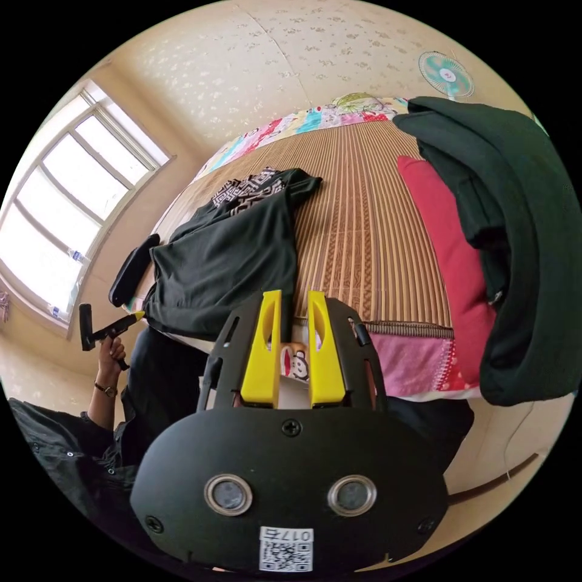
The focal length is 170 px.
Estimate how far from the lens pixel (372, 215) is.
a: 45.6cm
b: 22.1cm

b: 22.1cm

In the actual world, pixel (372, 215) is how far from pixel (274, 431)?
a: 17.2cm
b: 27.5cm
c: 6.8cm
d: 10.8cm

b: 27.5cm

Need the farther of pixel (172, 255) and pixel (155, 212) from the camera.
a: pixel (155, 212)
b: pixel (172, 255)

a: pixel (155, 212)

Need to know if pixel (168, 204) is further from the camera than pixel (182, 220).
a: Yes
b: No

a: Yes

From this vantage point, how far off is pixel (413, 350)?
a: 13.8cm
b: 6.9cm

a: 13.8cm

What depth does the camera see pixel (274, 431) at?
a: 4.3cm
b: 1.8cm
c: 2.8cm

a: 4.3cm

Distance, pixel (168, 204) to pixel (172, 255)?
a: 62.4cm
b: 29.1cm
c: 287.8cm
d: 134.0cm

d: 134.0cm

